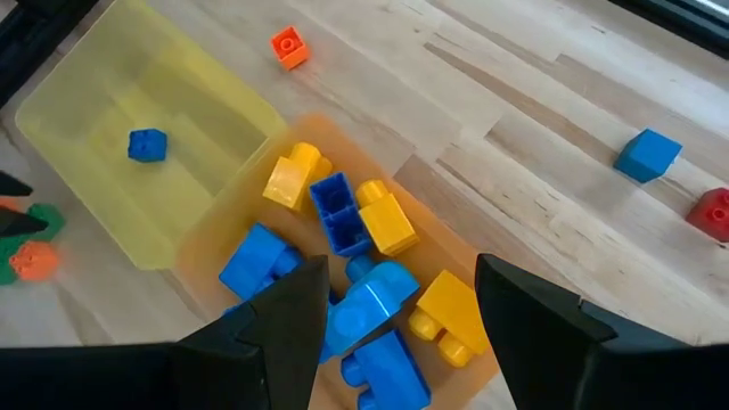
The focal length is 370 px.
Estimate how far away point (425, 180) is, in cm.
36.0
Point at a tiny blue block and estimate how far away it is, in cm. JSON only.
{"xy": [649, 154], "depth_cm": 29.8}
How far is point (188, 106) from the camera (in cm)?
42.9
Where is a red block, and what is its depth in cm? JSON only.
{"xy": [707, 216], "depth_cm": 29.5}
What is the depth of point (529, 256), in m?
0.329
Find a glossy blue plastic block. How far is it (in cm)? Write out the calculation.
Pixel: (264, 260)
Edge pixels: (239, 295), (280, 239)
Size in the image = √((280 − 239)² + (295 − 239)²) = 69 px
Real size ≈ 6.3 cm
Depth = focal length × real size / size in the image = 370 × 6.3 / 69 = 33.8 cm
